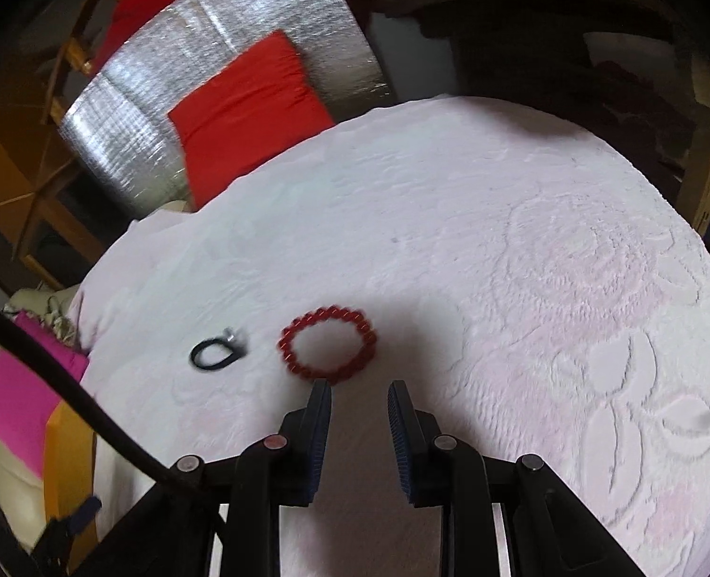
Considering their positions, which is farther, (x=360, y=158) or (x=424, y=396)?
(x=360, y=158)

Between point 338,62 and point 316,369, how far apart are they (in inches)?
32.81

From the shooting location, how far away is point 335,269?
23.0 cm

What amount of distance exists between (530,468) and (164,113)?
1.062m

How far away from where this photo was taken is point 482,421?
12.3 cm

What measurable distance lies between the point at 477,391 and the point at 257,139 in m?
0.678

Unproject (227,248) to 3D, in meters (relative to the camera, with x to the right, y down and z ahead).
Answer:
(-0.162, -0.053, 0.343)

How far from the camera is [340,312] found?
0.659 ft

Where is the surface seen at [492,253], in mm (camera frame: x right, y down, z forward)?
(92, -25, 179)

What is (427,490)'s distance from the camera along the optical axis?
0.062m

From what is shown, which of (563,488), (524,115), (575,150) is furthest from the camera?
(524,115)

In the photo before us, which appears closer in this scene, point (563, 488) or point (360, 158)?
point (563, 488)

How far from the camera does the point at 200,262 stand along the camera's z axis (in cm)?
35.8

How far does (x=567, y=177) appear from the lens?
19.2 centimetres

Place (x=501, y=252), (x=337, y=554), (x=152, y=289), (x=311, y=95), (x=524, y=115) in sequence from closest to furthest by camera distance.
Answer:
(x=337, y=554) < (x=501, y=252) < (x=524, y=115) < (x=152, y=289) < (x=311, y=95)

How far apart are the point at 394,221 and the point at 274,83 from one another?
1.990 feet

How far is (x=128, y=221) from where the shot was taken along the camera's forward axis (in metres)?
0.855

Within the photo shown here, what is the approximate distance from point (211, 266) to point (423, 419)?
32.7 cm

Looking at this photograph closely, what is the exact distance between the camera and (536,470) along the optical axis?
5.7 centimetres

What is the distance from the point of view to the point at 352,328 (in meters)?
0.189

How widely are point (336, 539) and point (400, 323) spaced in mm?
134

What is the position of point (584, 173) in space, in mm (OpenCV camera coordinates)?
(206, -109, 187)

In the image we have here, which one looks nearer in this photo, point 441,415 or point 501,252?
point 441,415
